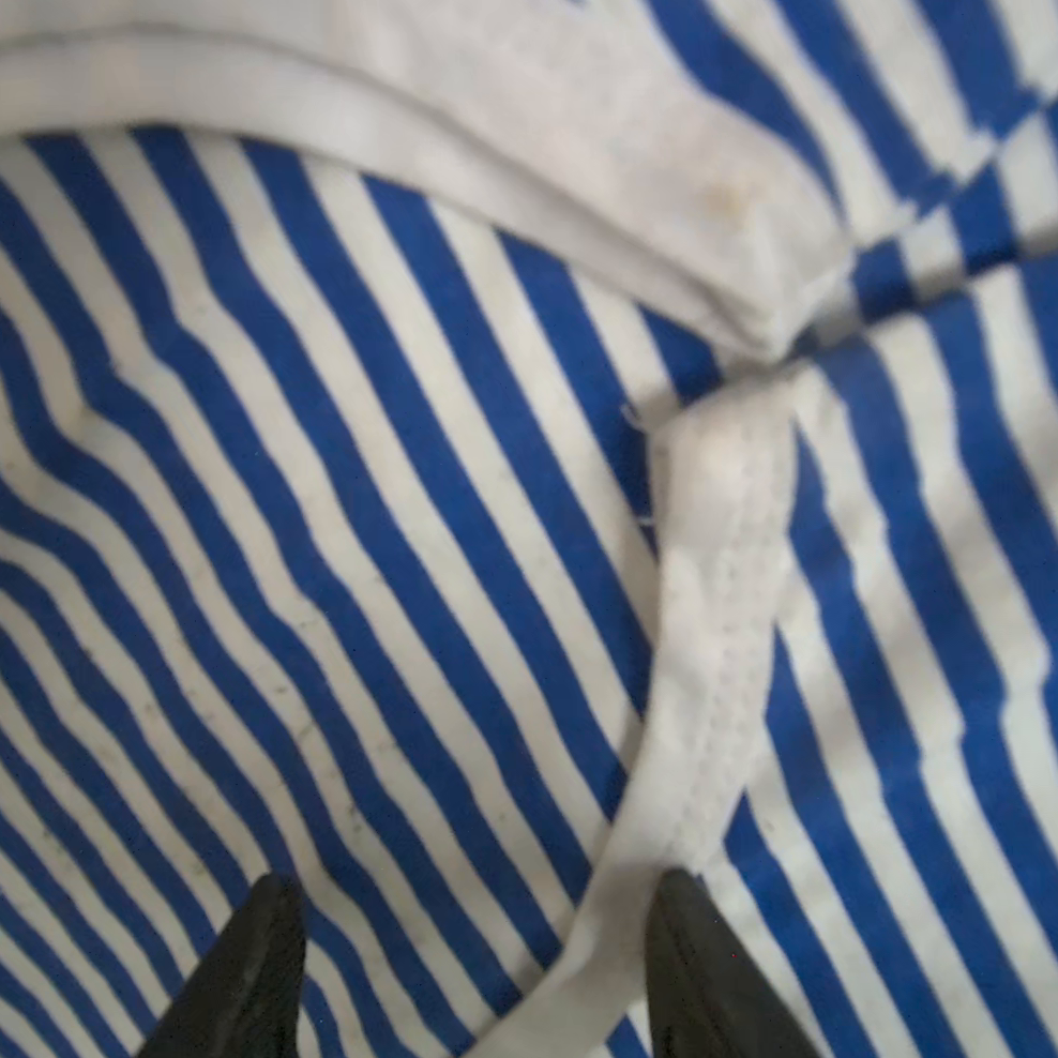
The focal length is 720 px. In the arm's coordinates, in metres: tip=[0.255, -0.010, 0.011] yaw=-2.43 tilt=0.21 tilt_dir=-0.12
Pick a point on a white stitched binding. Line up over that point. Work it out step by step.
White stitched binding: pixel (714, 639)
Where the gripper would land: (476, 892)
Gap right in the image ≈ 0.027 m
Gap up in the image ≈ 0.039 m
Image right, in the arm's axes = (cos(yaw), sin(yaw)) = (cos(-2.43), sin(-2.43)) = (-0.757, -0.653)
Image up, in the arm's axes = (-sin(yaw), cos(yaw)) = (0.653, -0.757)
Move = gap right × image right + gap up × image up = 0.027 × (-0.757, -0.653) + 0.039 × (0.653, -0.757) = (0.005, -0.047) m
Target = tip + move = (0.255, -0.010) + (0.005, -0.047) = (0.260, -0.057) m
Distance to move = √(0.005² + (-0.047)²) = 0.047 m
Lined up before moving (within 0.02 m)? 0.047 ≥ 0.02, so no
